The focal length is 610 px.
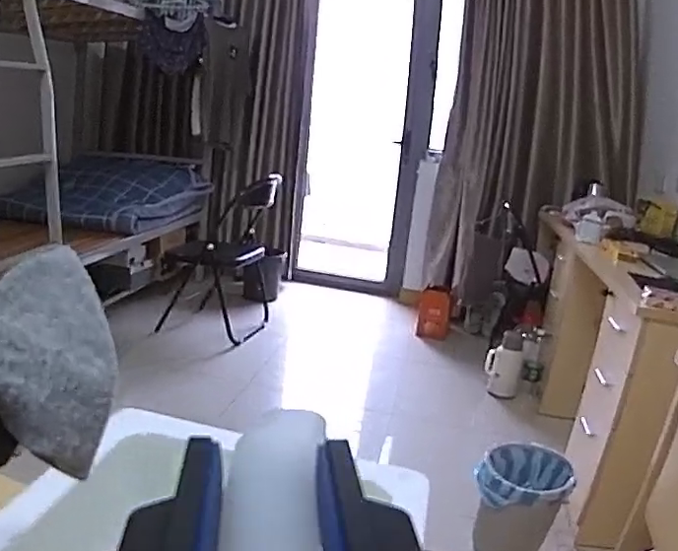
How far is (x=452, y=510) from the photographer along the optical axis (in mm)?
1704

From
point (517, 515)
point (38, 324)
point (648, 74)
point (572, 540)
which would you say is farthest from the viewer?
point (648, 74)

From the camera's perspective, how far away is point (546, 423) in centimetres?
233.3

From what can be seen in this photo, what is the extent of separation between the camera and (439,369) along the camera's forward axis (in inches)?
108.93

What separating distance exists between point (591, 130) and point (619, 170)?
271 mm

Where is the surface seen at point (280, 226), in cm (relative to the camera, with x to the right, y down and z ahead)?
(-35.5, -30.0, 367.0)

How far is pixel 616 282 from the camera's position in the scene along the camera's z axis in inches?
64.52

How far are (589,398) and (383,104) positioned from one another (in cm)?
236.9

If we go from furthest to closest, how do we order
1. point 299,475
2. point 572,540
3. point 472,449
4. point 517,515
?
1. point 472,449
2. point 572,540
3. point 517,515
4. point 299,475

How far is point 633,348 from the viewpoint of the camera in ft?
4.676

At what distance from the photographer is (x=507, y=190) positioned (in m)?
3.303

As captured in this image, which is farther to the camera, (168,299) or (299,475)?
(168,299)

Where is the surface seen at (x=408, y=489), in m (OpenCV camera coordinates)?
(0.035, 0.103, 0.280)

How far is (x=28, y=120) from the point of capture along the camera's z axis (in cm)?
307.1

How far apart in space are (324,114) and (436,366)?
5.656 ft

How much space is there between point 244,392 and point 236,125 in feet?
5.941

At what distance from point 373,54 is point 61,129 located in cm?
198.0

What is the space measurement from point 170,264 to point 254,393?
1280mm

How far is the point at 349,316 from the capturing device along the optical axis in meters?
3.307

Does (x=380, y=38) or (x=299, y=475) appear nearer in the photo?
(x=299, y=475)

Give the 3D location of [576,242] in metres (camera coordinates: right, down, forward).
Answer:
(0.953, -0.135, 2.295)

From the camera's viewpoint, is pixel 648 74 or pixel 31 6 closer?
pixel 31 6

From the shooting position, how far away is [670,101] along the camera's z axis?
263.6 centimetres
